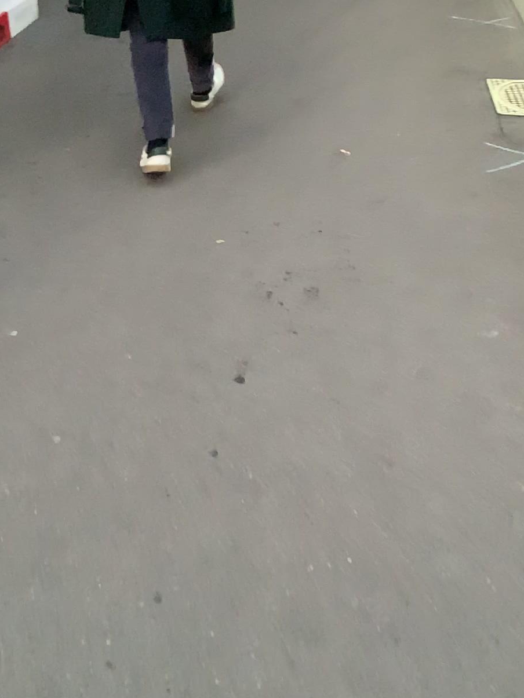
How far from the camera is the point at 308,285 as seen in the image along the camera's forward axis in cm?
272

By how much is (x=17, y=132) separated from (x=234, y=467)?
235 cm

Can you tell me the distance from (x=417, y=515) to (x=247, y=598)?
0.40 metres

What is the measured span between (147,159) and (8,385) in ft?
4.13

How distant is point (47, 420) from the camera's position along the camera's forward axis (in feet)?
7.20

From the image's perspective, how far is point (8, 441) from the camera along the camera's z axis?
2131mm

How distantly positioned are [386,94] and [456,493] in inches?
108

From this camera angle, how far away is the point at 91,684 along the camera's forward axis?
1594mm

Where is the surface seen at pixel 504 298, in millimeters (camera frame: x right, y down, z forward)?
(705, -147, 2661)

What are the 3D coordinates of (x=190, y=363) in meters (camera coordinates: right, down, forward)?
(-0.18, 0.04, 2.39)

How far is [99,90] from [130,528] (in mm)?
2935

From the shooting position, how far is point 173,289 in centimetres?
271

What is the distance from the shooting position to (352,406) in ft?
7.31

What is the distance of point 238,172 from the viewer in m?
3.46

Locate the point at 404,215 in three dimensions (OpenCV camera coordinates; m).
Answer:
(0.49, -0.46, 3.13)

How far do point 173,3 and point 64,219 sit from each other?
34.7 inches

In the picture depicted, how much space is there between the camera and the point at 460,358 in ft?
7.86

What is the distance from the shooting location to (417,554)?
1827mm
